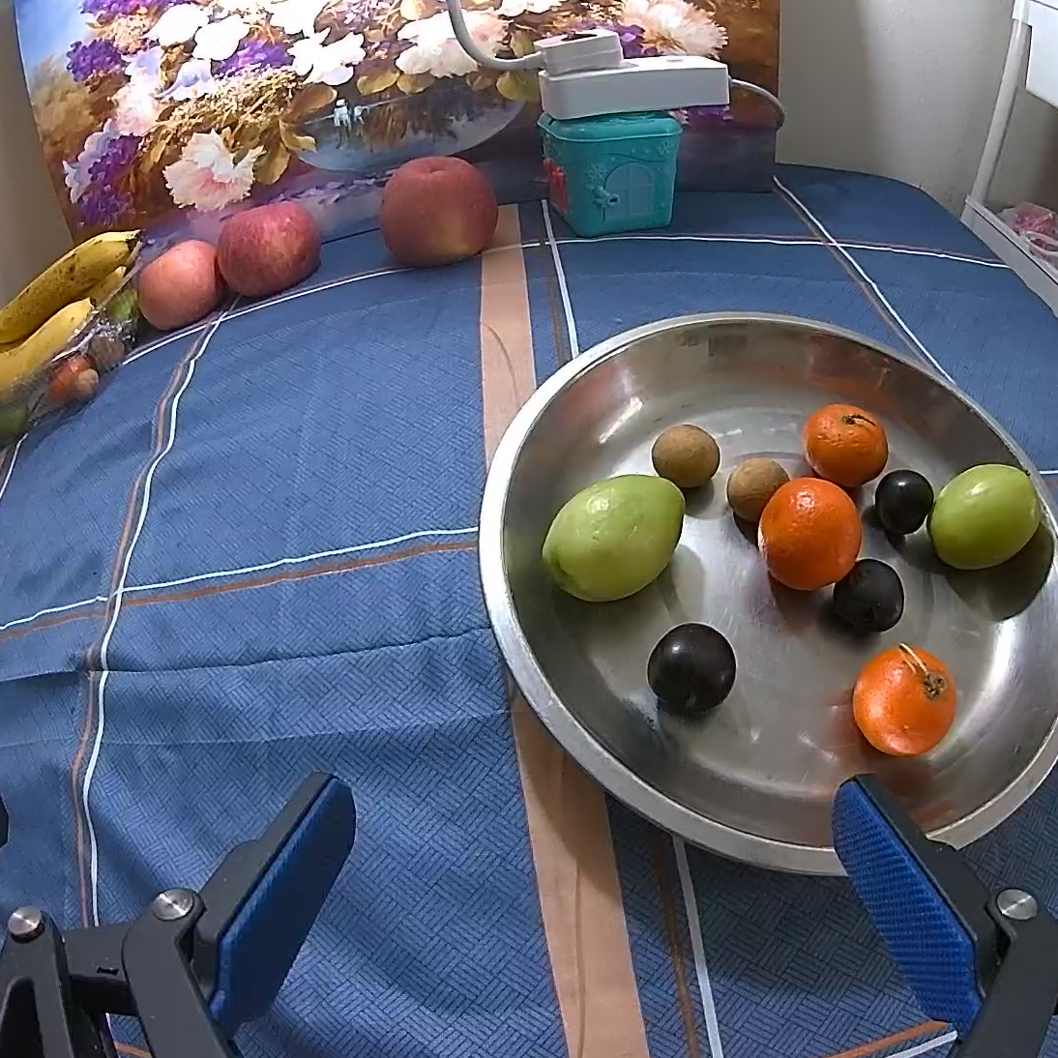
Operator: Determine the physical width of the green fruit at 610,543.
a) 40 mm b) 20 mm
Robot: a)
Operator: Is the round steel tray nearer to the camera than the teal box at 610,167, or the other way round?
a) the round steel tray b) the teal box
Robot: a)
Operator: Along the viewing direction, how far away is the green fruit at 610,543?
a) 190 mm b) 101 mm
Robot: a)
